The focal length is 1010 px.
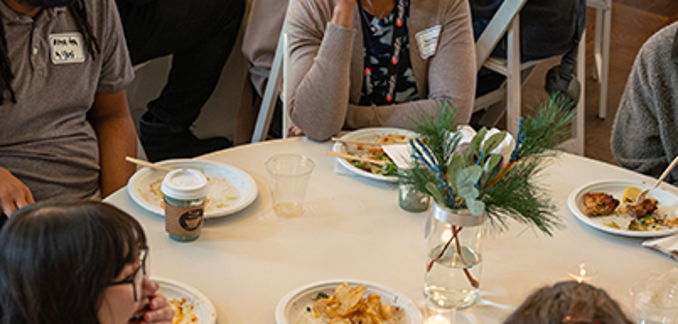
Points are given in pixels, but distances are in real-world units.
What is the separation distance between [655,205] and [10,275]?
1.57m

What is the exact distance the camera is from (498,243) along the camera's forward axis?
2.22 meters

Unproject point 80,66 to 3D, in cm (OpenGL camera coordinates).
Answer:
(-67, 25, -266)

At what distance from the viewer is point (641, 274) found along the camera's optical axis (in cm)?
211

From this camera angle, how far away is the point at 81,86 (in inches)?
105

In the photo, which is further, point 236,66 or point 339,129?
point 236,66

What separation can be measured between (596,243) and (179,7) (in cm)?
212

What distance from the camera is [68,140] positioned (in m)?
2.69

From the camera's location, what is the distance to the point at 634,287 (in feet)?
6.61

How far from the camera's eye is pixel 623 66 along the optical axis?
5317 millimetres

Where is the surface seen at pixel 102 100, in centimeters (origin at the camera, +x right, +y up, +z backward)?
(-66, 17, -283)

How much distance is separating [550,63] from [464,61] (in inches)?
50.1

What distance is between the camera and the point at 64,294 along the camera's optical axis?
1.31 meters

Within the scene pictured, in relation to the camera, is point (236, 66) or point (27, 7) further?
point (236, 66)

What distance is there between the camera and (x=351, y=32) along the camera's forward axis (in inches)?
109

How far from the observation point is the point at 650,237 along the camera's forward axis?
2.24m

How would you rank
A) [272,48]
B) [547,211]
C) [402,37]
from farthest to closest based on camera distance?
[272,48], [402,37], [547,211]

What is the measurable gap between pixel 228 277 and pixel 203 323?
19 centimetres

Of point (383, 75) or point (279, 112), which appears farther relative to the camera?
point (279, 112)

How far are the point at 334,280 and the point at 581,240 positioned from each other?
598mm

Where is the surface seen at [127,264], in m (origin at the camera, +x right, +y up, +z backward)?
(-0.29, -0.14, -1.37)

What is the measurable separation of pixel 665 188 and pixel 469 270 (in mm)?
730

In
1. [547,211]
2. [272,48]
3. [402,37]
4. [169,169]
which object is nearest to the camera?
[547,211]
